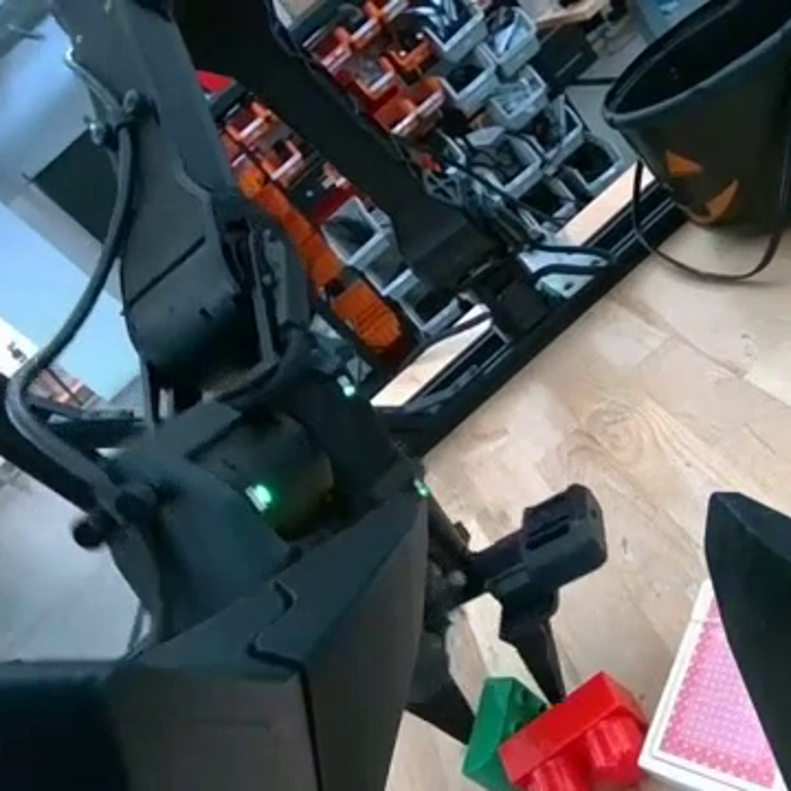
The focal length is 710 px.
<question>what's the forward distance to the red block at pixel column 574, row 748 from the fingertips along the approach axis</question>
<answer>about 14.5 cm</answer>
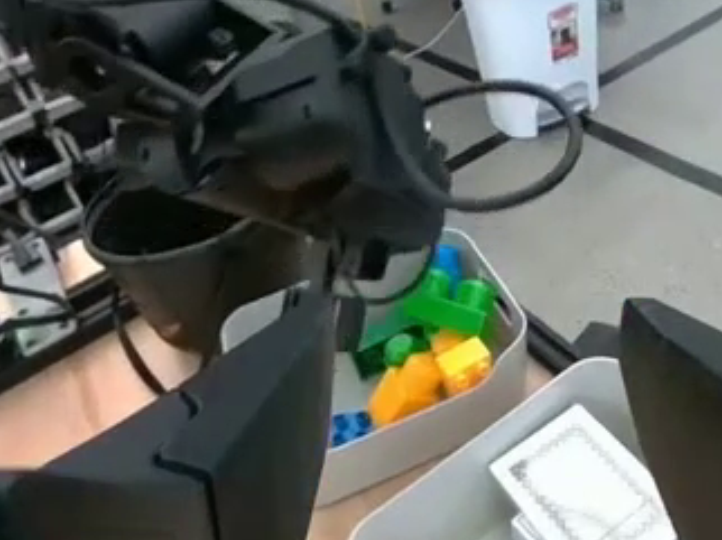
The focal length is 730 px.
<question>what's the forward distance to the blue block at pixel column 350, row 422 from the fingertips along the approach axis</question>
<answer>about 31.9 cm</answer>
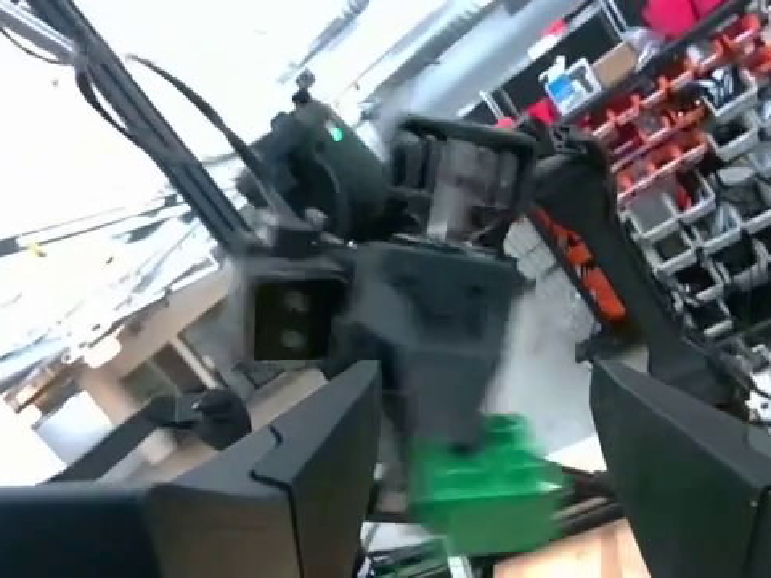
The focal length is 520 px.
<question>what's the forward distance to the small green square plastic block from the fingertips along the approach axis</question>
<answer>about 2.0 cm</answer>
